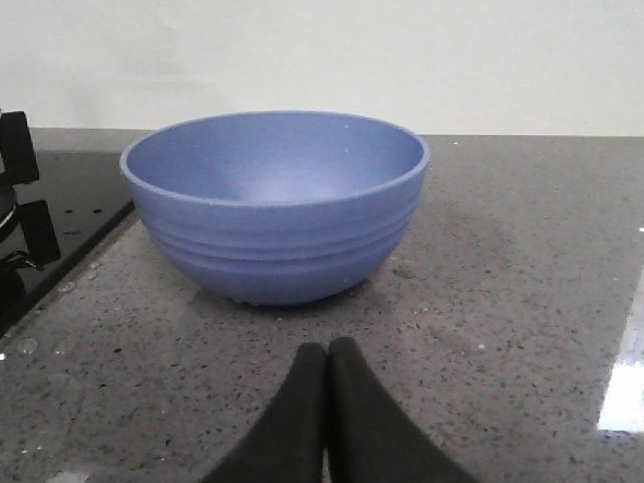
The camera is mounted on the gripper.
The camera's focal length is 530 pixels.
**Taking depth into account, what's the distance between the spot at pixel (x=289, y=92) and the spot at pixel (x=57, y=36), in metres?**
roughly 0.242 m

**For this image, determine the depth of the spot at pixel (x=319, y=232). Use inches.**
It's roughly 8.5 in from the lens.

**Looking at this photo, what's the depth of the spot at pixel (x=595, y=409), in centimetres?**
The depth is 21.0 cm.

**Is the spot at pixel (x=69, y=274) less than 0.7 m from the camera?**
Yes.

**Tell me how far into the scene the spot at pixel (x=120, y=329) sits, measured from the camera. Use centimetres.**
Maybe 26.0 cm.

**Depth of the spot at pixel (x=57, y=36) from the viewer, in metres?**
It's 0.552 m away.

